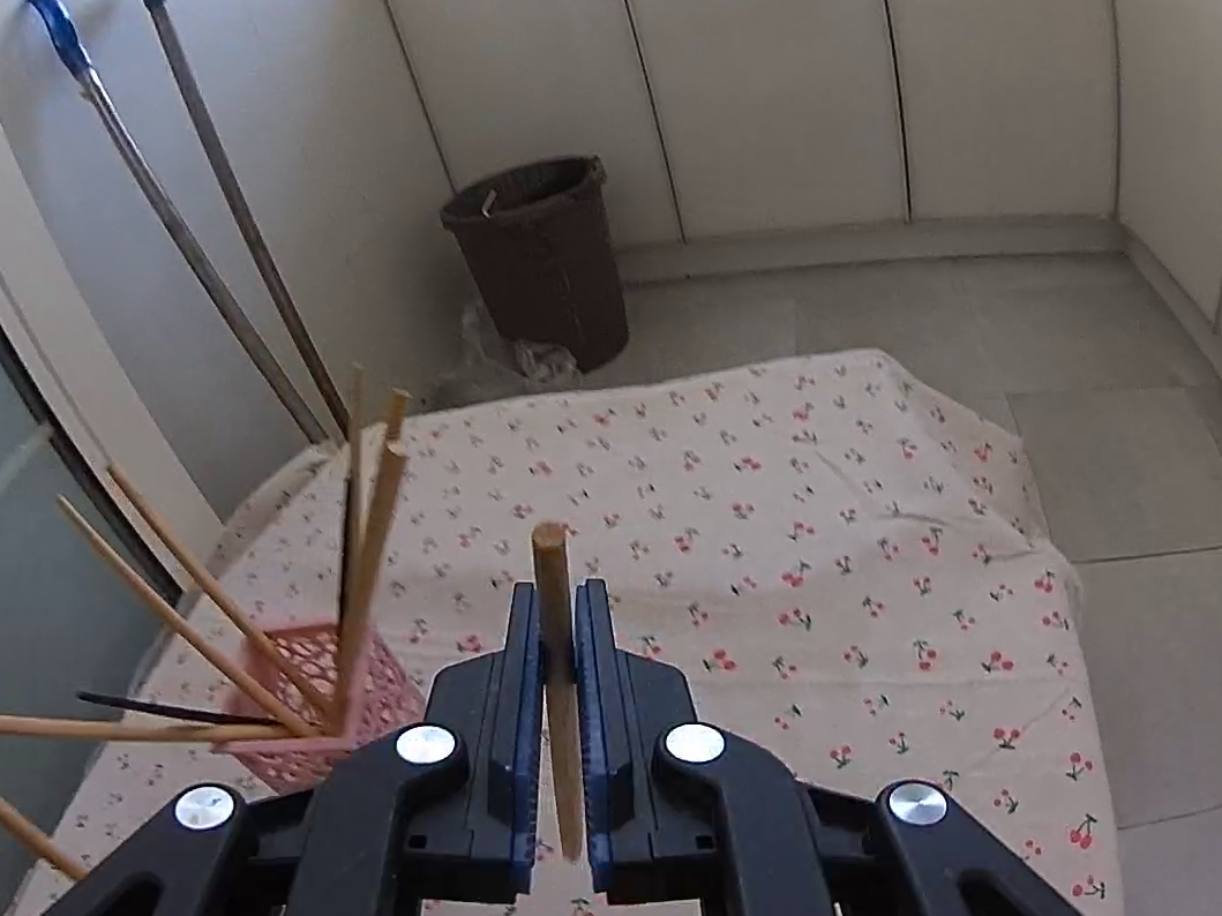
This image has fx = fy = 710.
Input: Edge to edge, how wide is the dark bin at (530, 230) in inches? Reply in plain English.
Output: The dark bin at (530, 230) measures 8.5 in across.
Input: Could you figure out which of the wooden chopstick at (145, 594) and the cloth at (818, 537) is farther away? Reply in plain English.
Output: Comparing the cloth at (818, 537) and the wooden chopstick at (145, 594), the more distant object is the cloth.
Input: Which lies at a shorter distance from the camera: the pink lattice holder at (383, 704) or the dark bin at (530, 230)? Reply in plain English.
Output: Comparing the pink lattice holder at (383, 704) with the dark bin at (530, 230), the nearer to the camera is the pink lattice holder.
